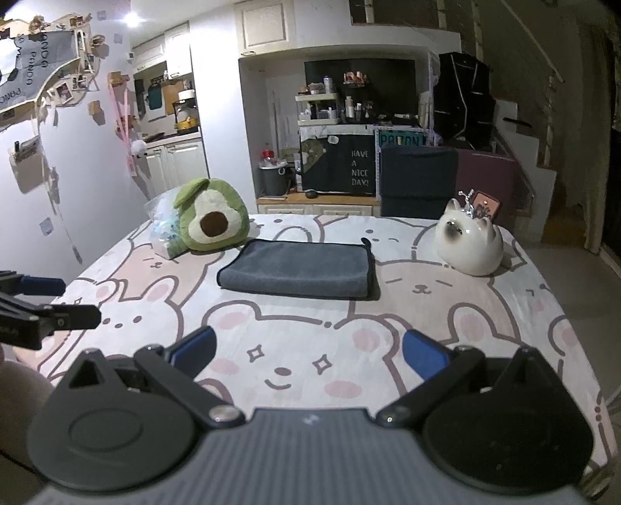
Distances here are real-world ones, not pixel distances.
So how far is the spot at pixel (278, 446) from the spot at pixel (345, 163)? Just about 228 cm.
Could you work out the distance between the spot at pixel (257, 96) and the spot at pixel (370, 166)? About 114 cm.
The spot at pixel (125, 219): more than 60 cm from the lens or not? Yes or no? Yes.
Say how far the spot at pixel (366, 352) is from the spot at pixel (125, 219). Best guess: 122 cm.
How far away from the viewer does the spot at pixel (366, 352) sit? Around 39 cm.
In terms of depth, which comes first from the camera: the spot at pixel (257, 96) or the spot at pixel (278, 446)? It looks like the spot at pixel (278, 446) is nearer.
